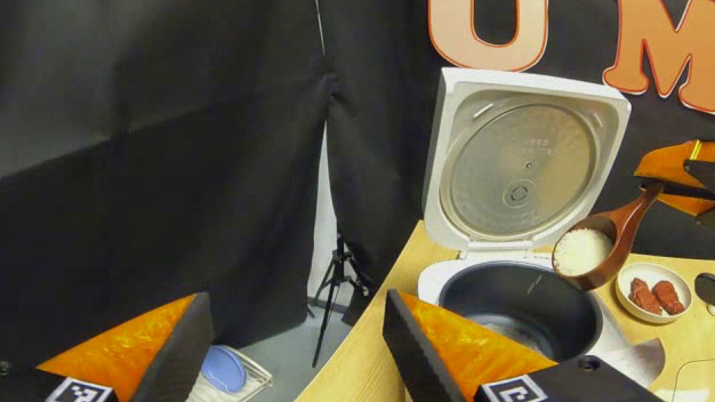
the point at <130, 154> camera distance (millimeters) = 469
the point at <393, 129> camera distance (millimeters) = 983
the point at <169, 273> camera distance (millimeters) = 605
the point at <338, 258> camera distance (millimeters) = 1216
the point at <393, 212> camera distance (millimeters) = 1097
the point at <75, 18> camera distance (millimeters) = 317
